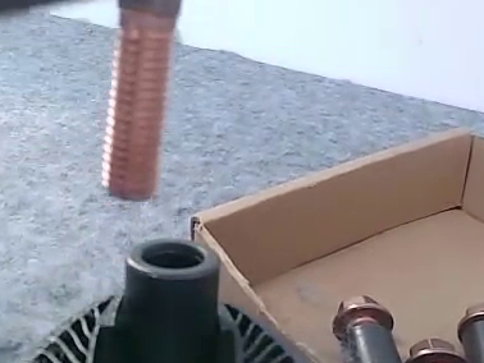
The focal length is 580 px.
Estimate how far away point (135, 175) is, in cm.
9.6
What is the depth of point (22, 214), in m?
0.279
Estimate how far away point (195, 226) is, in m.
0.214
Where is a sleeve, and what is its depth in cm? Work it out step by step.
Location: (168, 336)
Endpoints: (126, 336), (217, 336)
Size in pixels = 217 − 126 = 91 px
Physical size ≈ 1.9 cm
Distance = focal length × physical size ÷ size in pixels = 580 × 1.9 ÷ 91 = 12.1 cm
